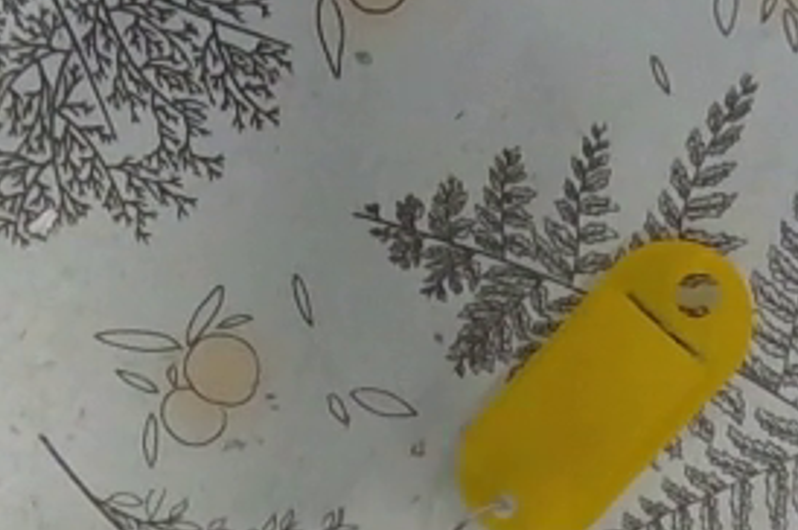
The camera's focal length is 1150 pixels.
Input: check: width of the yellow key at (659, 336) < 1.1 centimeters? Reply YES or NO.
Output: NO
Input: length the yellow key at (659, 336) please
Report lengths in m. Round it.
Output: 0.05 meters
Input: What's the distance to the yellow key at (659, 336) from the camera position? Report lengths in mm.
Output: 155 millimeters
